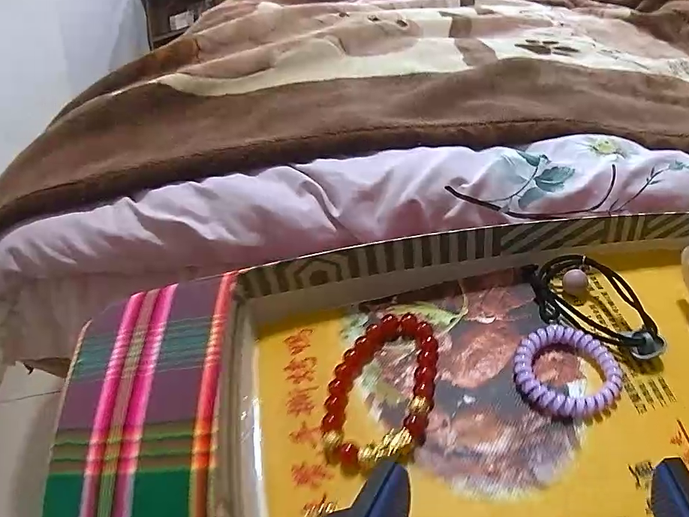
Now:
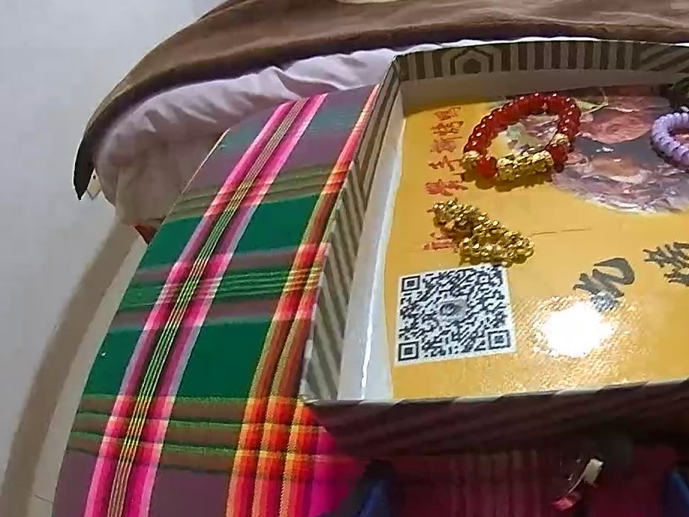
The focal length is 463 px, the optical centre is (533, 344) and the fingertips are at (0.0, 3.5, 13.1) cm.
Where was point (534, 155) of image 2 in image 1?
[393, 440]
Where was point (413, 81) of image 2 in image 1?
[258, 298]
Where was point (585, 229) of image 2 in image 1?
out of view
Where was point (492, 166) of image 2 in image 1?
[354, 456]
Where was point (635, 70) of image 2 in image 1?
[496, 256]
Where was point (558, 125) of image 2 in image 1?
[415, 372]
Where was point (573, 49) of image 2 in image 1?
[427, 245]
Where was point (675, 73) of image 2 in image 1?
[540, 251]
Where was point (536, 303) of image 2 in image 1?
out of view
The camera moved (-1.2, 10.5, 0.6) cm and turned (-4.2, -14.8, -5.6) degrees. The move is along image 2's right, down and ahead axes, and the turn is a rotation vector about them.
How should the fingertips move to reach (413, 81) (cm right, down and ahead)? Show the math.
Match in image 1: (258, 298)
Lens distortion: too large to triangulate
Depth: about 23.7 cm
Right of the camera: about -7.2 cm
Down from the camera: about -15.7 cm
Offset = (right, down, depth) - fingertips = (-7.2, -15.7, 23.7) - (0.0, 3.5, 13.1) = (-7.2, -19.2, 10.6) cm
Between the fingers? no
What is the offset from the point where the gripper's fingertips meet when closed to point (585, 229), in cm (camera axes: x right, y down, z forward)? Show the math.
Match in image 1: out of view, so can't triangulate
Depth: about 17.5 cm
Right of the camera: about 2.0 cm
Down from the camera: about -4.5 cm
Offset = (right, down, depth) - fingertips = (2.0, -4.5, 17.5) - (0.0, 3.5, 13.1) = (2.0, -8.0, 4.4) cm
Between the fingers? no
